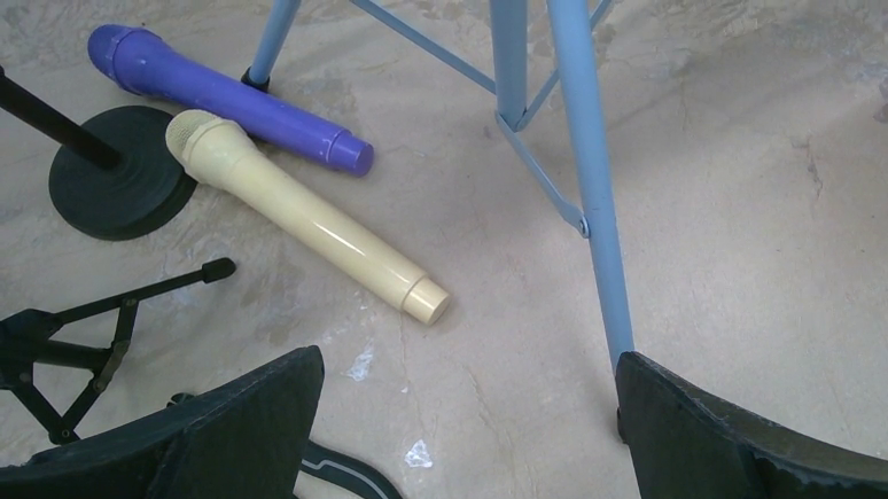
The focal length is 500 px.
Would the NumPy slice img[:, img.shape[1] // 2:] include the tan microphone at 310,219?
no
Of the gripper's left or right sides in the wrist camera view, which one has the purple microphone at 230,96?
left
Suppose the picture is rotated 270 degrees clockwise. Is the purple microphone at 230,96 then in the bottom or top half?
bottom
